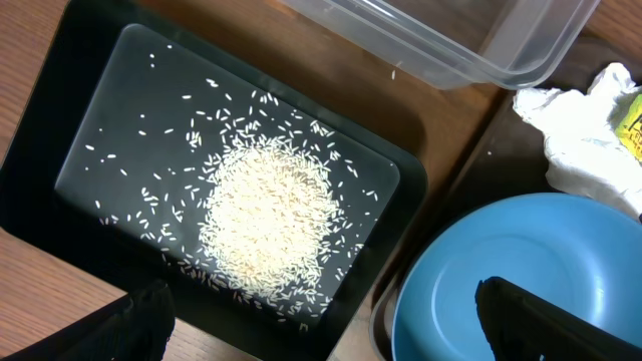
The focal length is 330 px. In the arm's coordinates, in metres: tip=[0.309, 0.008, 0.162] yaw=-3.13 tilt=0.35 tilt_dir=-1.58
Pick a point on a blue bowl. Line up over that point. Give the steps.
Blue bowl: at (556, 242)
Going straight down, the gripper lands at: (320, 200)
Offset right in the image ≈ 0.188 m
Offset up in the image ≈ -0.031 m
Image right, in the arm's axes = (cos(yaw), sin(yaw)) = (cos(-3.13), sin(-3.13)) = (-1.000, -0.012)
Image up, in the arm's axes = (-sin(yaw), cos(yaw)) = (0.012, -1.000)
Move = offset right · image right + offset up · image up = 0.188 · (-1.000, -0.012) + (-0.031) · (0.012, -1.000) = (-0.188, 0.029) m
Target = tip + move = (0.309, 0.008) + (-0.188, 0.029) = (0.121, 0.037) m
Distance to move = √((-0.188)² + 0.029²) = 0.190 m
Lined up already (within 0.02 m)? 0.190 ≥ 0.02, so no
